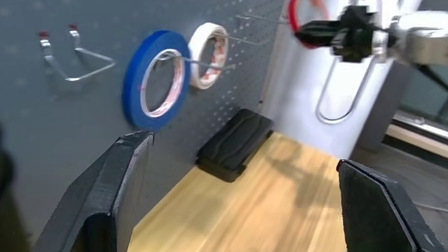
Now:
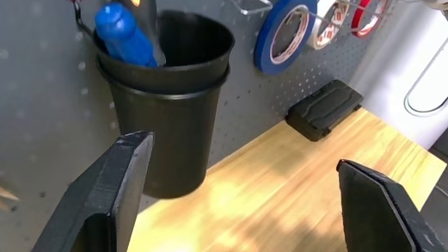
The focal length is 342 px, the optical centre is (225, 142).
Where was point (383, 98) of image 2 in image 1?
[296, 115]
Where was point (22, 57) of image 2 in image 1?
out of view
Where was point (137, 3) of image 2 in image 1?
out of view
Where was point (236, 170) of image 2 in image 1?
[148, 240]
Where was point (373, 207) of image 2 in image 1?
on the gripper
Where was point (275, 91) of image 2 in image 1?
[170, 143]
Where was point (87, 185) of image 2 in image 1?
on the gripper
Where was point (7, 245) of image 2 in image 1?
out of view
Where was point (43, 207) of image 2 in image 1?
out of view
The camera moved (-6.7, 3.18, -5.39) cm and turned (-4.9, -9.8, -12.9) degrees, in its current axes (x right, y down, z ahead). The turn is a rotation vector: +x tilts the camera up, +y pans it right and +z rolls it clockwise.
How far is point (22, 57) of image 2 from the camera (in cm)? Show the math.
Match in image 1: out of view, so can't triangulate
Depth by eye: about 20.5 cm
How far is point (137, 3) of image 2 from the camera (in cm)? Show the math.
Match in image 1: out of view, so can't triangulate
Depth by eye: about 19.8 cm
